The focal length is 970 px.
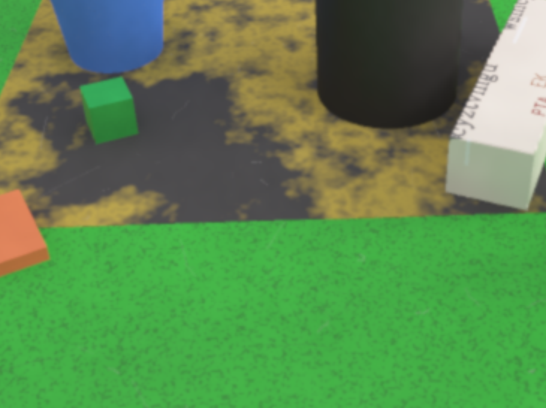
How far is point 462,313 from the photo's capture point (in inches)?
18.52

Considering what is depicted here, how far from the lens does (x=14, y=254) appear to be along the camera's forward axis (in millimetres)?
507

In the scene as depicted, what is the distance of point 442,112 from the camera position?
0.598 m

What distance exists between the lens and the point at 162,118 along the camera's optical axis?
2.005ft

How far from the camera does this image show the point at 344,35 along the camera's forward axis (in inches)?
22.08

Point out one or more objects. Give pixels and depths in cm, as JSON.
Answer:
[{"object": "box", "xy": [516, 103], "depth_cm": 53.6}, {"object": "mug", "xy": [383, 35], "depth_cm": 54.9}, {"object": "block", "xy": [109, 109], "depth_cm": 58.3}]

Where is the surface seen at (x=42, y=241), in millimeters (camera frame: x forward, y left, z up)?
(514, 119, -19)

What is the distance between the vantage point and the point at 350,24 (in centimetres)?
55.4

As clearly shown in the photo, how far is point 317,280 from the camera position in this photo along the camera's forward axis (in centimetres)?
49.3

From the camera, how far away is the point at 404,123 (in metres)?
0.589

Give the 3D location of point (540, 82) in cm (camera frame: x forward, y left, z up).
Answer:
(55.2, -15.5, 7.0)
